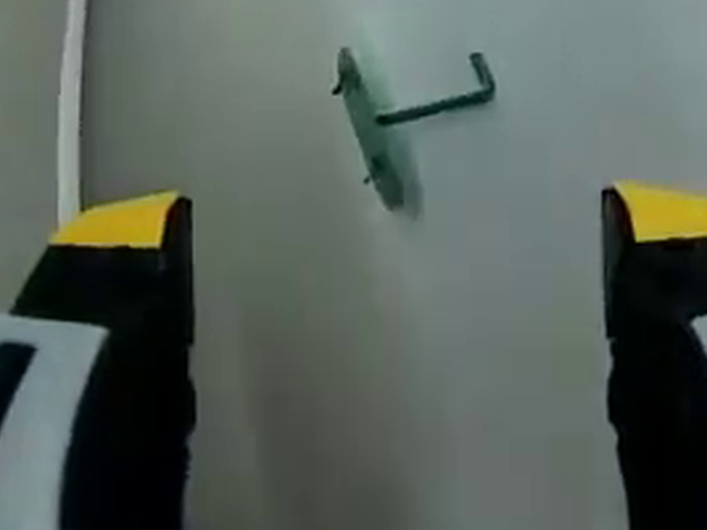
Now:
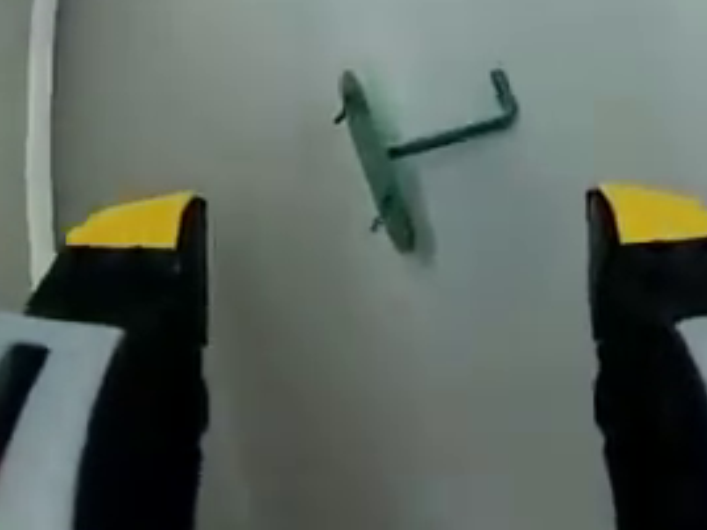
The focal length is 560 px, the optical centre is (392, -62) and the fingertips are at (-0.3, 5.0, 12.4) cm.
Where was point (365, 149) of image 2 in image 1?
[358, 117]
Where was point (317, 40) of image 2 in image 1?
[320, 26]
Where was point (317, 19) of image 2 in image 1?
[320, 8]
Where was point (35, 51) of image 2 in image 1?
[68, 43]
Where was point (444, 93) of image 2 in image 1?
[430, 69]
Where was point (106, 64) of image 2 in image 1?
[131, 55]
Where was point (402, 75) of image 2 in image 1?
[393, 53]
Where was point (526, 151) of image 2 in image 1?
[505, 121]
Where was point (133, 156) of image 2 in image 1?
[154, 136]
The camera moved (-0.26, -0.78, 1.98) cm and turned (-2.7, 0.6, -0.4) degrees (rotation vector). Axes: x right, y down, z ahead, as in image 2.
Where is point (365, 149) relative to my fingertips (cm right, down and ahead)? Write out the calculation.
In image 1: (358, 117)
Lens distortion: small
Without the rotation = (358, 117) rotated by (2.7, -0.6, 0.4) degrees = (351, 88)
Shift in y = 88 - 149 = -61 px
Pixels from centre = 88 - (-62) = 150 px
Depth = (focal length · move down - pixels from centre · move ahead) / shift = (560 · (-0.78) - 150 · 1.98) / (-61) = (-436.8 - 297) / (-61) = -733.8 / (-61) = 12.0 cm
Right of the camera ≈ -0.6 cm
Down from the camera ≈ 4.8 cm
Offset = (right, down, depth) - fingertips = (-0.6, 4.8, 12.0) - (-0.3, 5.0, 12.4) = (-0.3, -0.2, -0.4) cm
Would closing now pinch that exact spot? yes
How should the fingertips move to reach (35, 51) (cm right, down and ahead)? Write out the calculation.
In image 1: (68, 43)
Lens distortion: too large to triangulate
Depth ≈ 13.9 cm
Right of the camera ≈ -10.6 cm
Down from the camera ≈ 3.4 cm
Offset = (right, down, depth) - fingertips = (-10.6, 3.4, 13.9) - (-0.3, 5.0, 12.4) = (-10.3, -1.6, 1.5) cm
Would closing now pinch that exact spot? no
